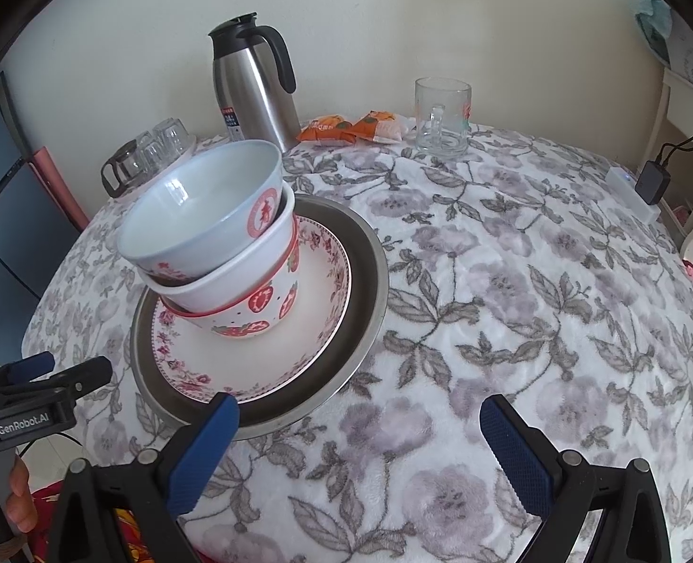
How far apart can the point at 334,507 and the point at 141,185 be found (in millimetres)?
741

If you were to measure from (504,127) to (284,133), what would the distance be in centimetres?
43.2

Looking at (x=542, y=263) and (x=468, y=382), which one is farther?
(x=542, y=263)

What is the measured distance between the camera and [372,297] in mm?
197

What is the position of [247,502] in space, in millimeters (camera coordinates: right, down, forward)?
(-79, 168, 167)

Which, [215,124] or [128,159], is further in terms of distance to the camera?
[215,124]

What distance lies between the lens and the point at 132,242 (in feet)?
0.471

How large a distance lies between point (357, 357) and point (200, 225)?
0.135 m

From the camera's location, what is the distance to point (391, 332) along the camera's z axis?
0.239 m

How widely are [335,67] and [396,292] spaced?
1.658ft

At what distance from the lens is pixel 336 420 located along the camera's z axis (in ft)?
0.658

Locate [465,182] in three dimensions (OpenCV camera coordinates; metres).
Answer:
(0.152, -0.132, 0.340)

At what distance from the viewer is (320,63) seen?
47.3 cm

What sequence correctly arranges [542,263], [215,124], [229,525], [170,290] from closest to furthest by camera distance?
1. [170,290]
2. [229,525]
3. [542,263]
4. [215,124]

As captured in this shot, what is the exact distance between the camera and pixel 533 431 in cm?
6.9

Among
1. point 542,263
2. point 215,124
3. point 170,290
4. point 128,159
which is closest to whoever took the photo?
point 170,290

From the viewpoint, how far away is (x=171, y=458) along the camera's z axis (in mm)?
59

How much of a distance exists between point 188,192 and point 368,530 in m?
0.277

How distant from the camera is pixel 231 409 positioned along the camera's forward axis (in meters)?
0.094

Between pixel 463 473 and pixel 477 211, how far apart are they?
27.5 centimetres

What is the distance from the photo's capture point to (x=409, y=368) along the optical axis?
21.7cm

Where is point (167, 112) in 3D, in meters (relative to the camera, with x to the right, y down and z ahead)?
(-0.506, -0.493, 0.607)
